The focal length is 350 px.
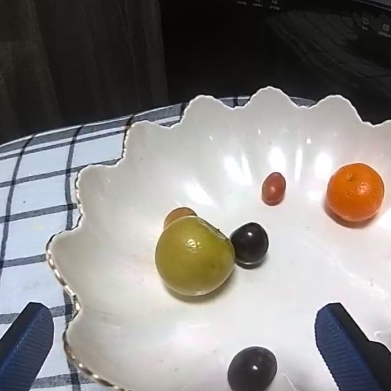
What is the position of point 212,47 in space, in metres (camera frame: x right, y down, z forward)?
(0.031, -0.255, 0.552)

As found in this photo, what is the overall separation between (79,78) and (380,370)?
0.60 metres

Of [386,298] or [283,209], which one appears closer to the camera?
[386,298]

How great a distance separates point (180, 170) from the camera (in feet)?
0.91

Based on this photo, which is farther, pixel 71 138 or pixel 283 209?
pixel 71 138

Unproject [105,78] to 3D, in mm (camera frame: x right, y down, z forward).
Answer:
(-165, -218, 596)

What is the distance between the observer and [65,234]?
18.6 centimetres

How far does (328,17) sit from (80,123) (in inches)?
17.87

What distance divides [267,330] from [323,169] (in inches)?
5.98

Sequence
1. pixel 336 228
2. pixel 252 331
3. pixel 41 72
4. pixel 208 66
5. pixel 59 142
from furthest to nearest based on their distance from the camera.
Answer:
pixel 208 66 → pixel 41 72 → pixel 59 142 → pixel 336 228 → pixel 252 331

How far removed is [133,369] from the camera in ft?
0.50

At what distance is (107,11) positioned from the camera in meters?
0.53

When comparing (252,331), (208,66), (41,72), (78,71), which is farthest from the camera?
(208,66)

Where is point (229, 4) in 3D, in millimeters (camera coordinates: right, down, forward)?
(57, -301, 478)

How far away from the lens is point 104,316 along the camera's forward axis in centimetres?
17.2

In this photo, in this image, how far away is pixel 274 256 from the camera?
237 millimetres

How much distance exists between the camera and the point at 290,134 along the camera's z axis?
0.29 m

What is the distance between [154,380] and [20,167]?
28.3 centimetres

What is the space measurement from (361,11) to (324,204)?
11.20 inches

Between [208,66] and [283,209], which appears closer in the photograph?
[283,209]

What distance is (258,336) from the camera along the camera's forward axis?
0.632 ft

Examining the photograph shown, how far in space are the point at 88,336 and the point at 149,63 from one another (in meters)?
0.61

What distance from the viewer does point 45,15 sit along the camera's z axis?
1.449 feet
